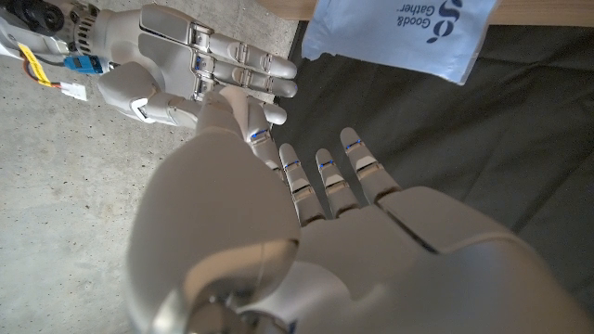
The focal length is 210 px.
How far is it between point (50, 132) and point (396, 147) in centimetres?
87.6

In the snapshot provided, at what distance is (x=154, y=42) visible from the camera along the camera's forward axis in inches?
7.90

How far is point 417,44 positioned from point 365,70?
451 millimetres

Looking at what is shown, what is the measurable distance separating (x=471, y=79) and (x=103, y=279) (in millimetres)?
1246

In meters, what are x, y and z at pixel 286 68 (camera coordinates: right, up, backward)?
(-0.006, 0.090, -0.193)

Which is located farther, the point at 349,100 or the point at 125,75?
the point at 349,100

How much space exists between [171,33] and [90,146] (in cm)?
60.3

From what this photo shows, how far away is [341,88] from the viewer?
1.985 feet

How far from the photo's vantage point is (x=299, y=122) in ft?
2.407

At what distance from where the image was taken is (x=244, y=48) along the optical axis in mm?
200

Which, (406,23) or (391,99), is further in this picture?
(391,99)

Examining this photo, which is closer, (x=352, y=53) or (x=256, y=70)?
(x=352, y=53)

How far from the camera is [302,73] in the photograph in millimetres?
714

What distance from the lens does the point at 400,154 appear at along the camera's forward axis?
502 mm

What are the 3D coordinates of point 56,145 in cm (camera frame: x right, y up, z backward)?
(-62.3, 6.6, -54.4)

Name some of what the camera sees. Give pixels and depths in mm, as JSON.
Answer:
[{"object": "bag", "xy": [399, 33], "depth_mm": 151}]

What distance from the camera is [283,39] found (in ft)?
2.687

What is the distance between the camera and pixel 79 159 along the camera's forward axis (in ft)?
1.922
